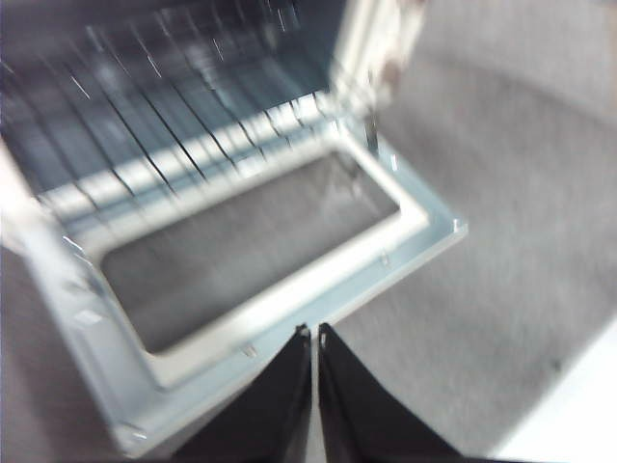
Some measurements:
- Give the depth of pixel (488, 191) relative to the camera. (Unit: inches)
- Approximately 17.5 in
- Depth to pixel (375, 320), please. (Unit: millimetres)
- Approximately 345 mm
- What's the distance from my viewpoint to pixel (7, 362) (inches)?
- Approximately 11.1 in
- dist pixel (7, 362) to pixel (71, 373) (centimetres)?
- Approximately 4.1 cm
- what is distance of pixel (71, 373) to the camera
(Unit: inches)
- Approximately 11.2 in
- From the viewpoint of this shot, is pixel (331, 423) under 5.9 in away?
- Yes
